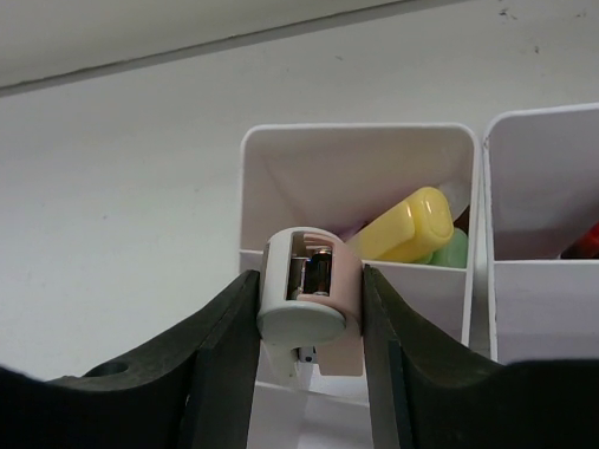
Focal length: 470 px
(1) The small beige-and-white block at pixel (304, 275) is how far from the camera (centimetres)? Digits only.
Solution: 13.2
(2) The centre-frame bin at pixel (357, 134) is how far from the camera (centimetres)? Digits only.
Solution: 17.9
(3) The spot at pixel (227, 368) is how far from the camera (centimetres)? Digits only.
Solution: 9.5
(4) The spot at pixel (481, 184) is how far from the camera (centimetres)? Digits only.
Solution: 16.3
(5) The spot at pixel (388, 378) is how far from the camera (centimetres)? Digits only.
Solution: 8.0
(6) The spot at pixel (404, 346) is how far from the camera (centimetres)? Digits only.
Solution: 8.3
